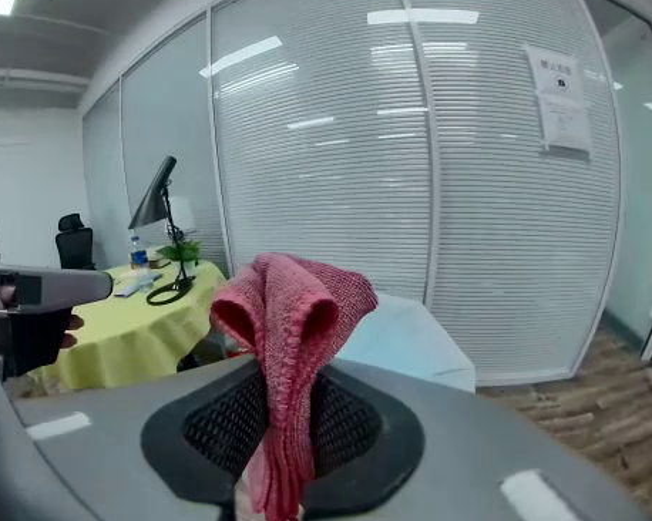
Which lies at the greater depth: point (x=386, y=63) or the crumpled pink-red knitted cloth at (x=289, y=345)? point (x=386, y=63)
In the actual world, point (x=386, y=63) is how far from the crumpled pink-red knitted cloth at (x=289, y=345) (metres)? around 1.227 m
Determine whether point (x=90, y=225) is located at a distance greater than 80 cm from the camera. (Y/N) Y
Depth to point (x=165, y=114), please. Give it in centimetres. around 108.0 cm
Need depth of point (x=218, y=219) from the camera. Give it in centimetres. around 124.8 cm
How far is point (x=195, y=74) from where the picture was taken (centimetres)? around 93.9 cm
